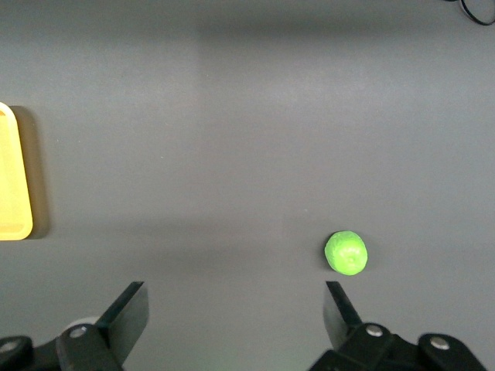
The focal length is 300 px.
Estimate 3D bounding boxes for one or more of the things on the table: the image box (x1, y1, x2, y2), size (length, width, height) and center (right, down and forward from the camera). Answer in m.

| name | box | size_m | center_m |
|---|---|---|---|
| green ball | [325, 230, 367, 275] | [0.067, 0.066, 0.071] | [0.176, 0.116, 0.549] |

